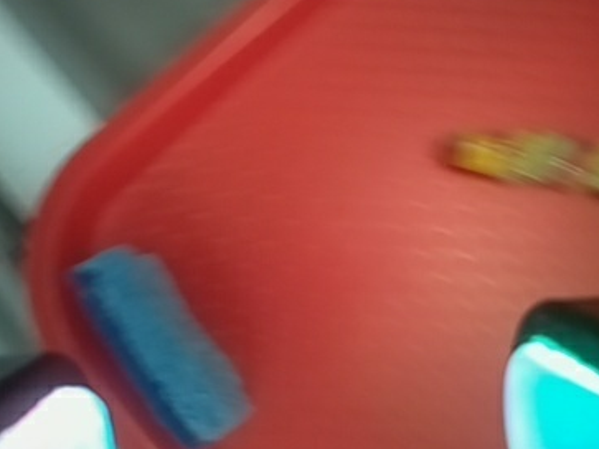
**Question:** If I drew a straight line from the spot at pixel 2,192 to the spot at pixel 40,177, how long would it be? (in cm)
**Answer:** 1.4 centimetres.

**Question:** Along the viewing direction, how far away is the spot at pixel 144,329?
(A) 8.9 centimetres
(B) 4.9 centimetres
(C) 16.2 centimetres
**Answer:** C

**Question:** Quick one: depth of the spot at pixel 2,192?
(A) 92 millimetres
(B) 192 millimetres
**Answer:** B

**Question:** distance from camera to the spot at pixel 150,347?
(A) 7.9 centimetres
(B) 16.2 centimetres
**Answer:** B

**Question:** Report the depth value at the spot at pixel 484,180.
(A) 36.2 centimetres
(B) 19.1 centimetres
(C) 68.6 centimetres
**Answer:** B

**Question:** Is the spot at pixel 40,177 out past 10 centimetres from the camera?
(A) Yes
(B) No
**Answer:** A

